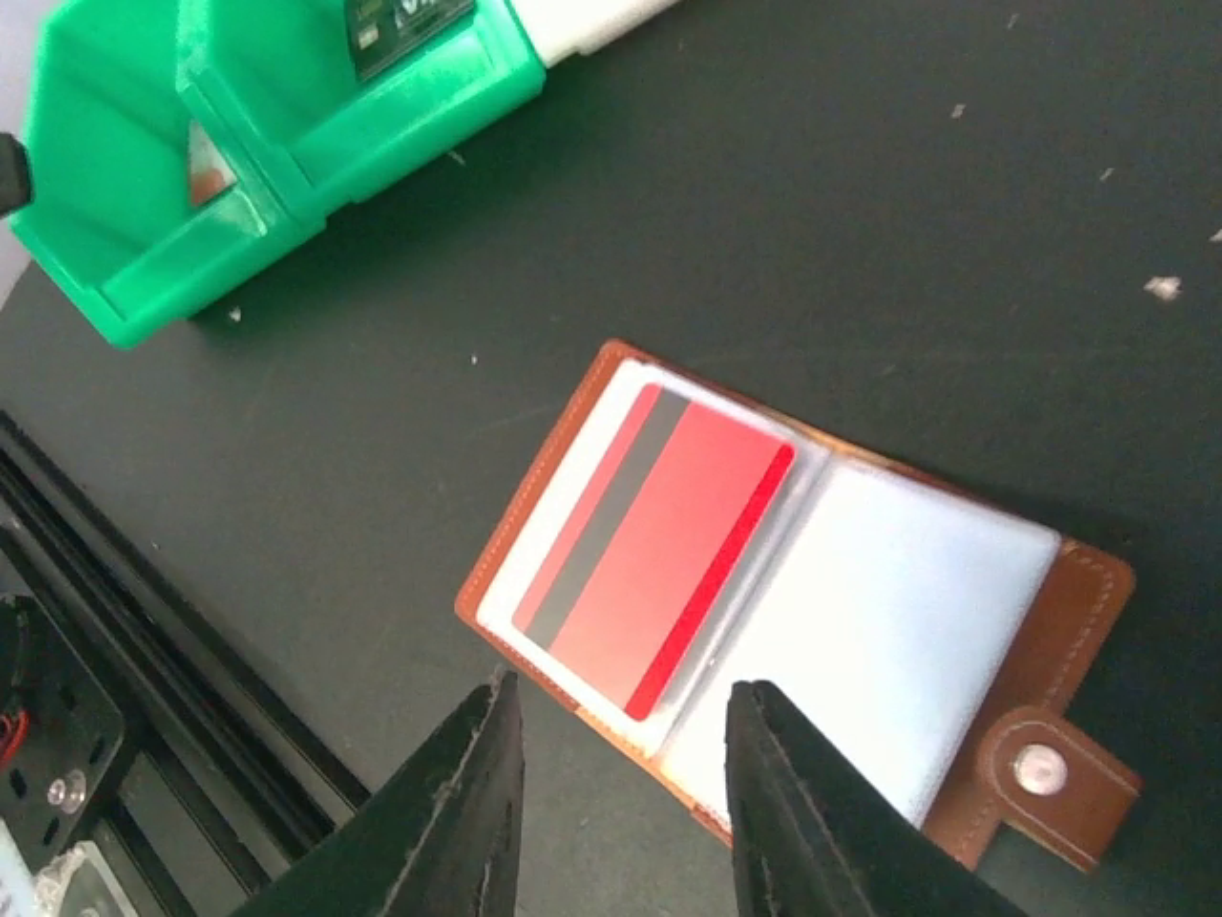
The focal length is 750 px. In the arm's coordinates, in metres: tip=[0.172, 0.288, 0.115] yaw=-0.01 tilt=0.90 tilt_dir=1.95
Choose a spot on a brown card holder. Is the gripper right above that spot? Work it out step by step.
Brown card holder: at (1028, 772)
Where the gripper would land: (813, 730)
Error right in the image ≈ 0.046 m
Error up in the image ≈ -0.009 m
Image right, in the arm's axes = (cos(yaw), sin(yaw)) = (cos(-0.01), sin(-0.01)) = (1.000, -0.010)
Image up, in the arm's axes = (-sin(yaw), cos(yaw)) = (0.010, 1.000)
Move = error right × image right + error up × image up = 0.046 × (1.000, -0.010) + (-0.009) × (0.010, 1.000) = (0.046, -0.009) m
Target = tip + move = (0.172, 0.288) + (0.046, -0.009) = (0.218, 0.279) m
Distance to move = √(0.046² + (-0.009)²) = 0.047 m
Lined up (within 0.02 m)? 0.047 ≥ 0.02, so no
